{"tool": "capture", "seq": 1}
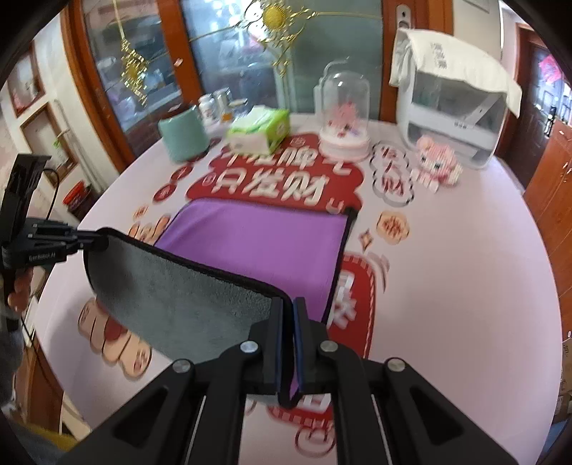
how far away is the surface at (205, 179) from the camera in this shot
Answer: 41.1cm from the camera.
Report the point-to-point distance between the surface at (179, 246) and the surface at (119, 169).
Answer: Roughly 124.1cm in a straight line.
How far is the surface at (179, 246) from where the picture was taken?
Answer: Depth: 30.6cm.
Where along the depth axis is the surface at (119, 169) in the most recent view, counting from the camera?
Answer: I'd say 101.7cm.
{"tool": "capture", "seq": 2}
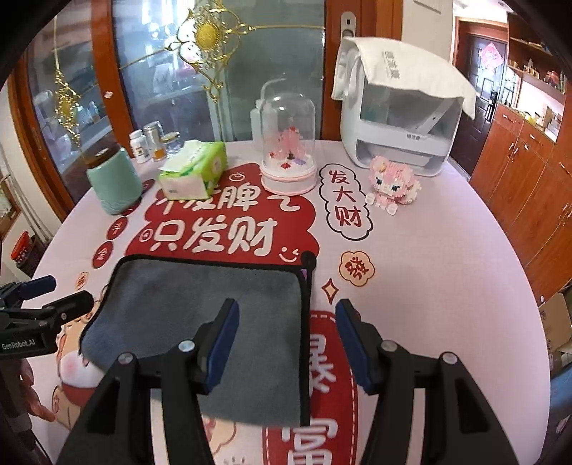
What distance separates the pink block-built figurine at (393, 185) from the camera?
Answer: 31.8cm from the camera.
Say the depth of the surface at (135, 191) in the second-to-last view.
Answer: The depth is 44.0cm.
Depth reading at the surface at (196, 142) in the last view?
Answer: I'd estimate 41.0cm.
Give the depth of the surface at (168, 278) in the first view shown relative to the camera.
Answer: It's roughly 15.5cm from the lens.
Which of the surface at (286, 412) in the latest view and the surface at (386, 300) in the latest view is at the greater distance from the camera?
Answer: I think the surface at (386, 300) in the latest view.
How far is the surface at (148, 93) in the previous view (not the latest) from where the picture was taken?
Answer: About 67.1cm.
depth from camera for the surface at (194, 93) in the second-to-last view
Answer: Close to 59.2cm.
